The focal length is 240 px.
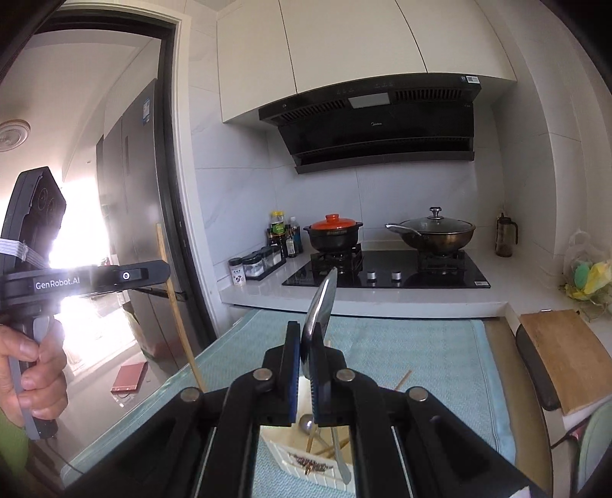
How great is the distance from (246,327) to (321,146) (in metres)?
0.822

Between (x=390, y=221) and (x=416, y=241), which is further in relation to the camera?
(x=390, y=221)

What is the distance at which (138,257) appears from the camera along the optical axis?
1.067 m

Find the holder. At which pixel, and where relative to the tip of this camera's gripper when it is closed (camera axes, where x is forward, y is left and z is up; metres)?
(302, 460), offset (0.077, 0.001, -0.192)

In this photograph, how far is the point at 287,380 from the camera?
78mm

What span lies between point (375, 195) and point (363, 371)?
2.842 feet

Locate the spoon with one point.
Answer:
(323, 303)

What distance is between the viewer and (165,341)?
48.92 inches

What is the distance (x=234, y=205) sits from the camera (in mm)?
987

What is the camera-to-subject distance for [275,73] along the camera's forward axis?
27.64 inches

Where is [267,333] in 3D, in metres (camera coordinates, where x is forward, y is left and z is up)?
(0.674, 0.102, -0.203)

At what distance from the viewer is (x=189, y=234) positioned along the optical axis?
2.573 ft

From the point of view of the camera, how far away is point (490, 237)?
87.2 cm

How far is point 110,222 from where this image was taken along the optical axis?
46.17 inches

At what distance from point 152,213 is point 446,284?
118.7cm

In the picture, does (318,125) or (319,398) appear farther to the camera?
(318,125)

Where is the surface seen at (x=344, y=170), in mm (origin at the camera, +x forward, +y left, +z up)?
(1097, -209, 473)

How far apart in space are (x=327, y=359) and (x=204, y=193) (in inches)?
34.73

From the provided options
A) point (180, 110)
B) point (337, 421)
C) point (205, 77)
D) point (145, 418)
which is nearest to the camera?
point (337, 421)

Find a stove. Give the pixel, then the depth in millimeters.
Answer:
(386, 272), 812 millimeters
